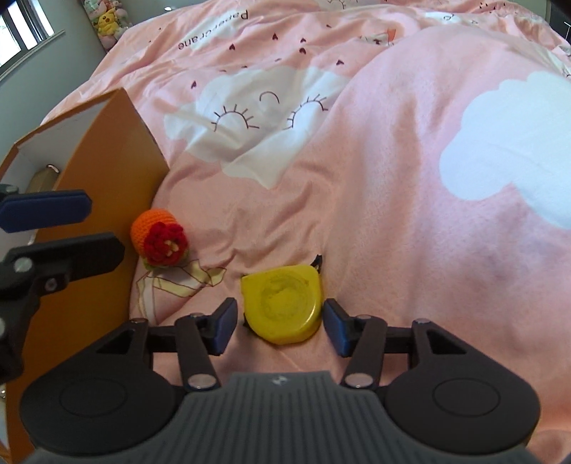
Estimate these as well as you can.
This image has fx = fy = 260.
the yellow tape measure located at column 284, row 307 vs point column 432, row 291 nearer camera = point column 432, row 291
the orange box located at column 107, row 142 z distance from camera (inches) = 6
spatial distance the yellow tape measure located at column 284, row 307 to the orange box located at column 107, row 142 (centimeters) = 18
